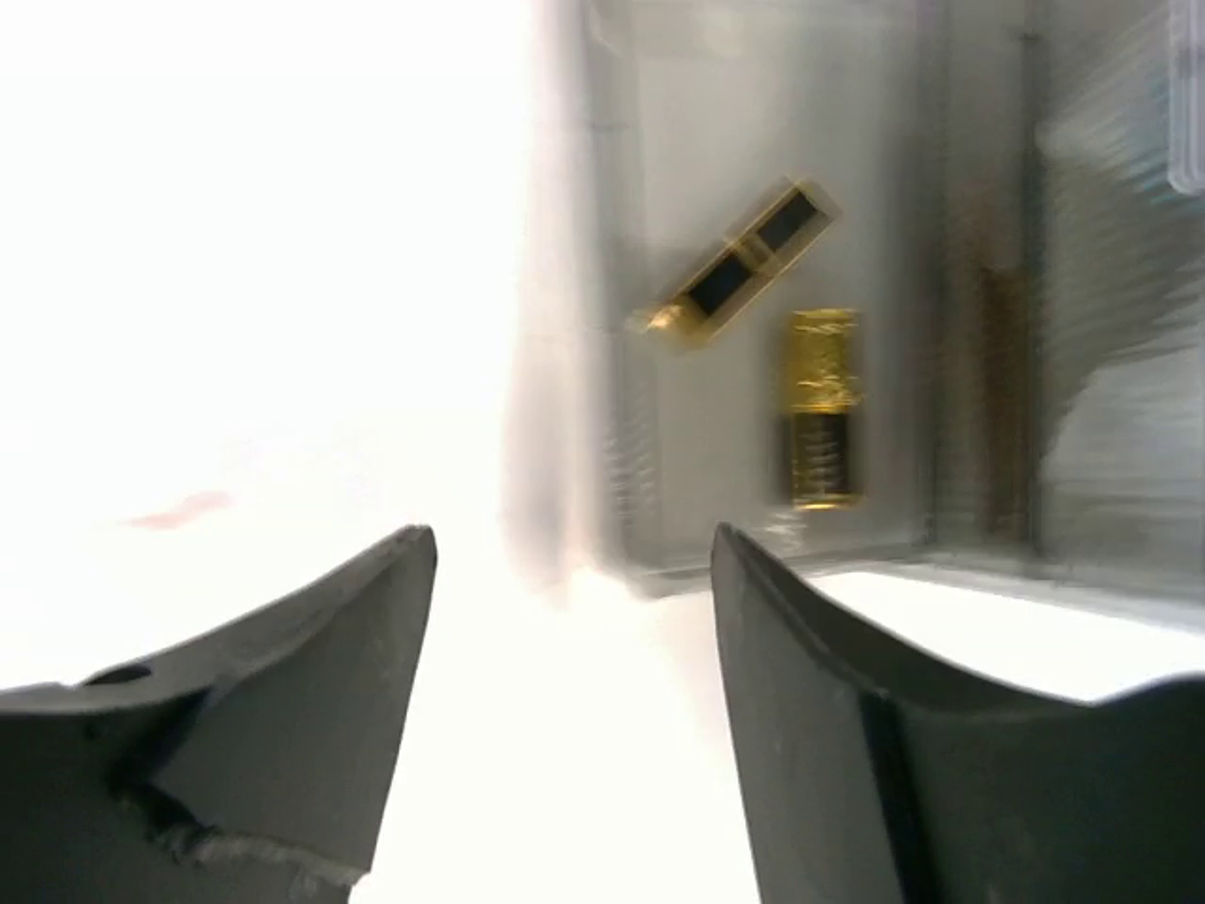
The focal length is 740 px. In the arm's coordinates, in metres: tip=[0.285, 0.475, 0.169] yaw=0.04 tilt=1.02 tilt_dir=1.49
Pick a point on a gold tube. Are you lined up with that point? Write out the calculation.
Gold tube: at (821, 396)
Going straight down, the gripper lands at: (514, 547)
Offset right in the image ≈ 0.129 m
Offset up in the image ≈ 0.066 m
Image right, in the arm's axes = (cos(yaw), sin(yaw)) = (cos(0.04), sin(0.04)) = (0.999, 0.040)
Image up, in the arm's axes = (-sin(yaw), cos(yaw)) = (-0.040, 0.999)
Move = offset right × image right + offset up × image up = 0.129 × (0.999, 0.040) + 0.066 × (-0.040, 0.999) = (0.126, 0.071) m
Target = tip + move = (0.285, 0.475) + (0.126, 0.071) = (0.411, 0.546) m
Length of the move = √(0.126² + 0.071²) = 0.145 m
Lined up (within 0.02 m)? 0.145 ≥ 0.02, so no
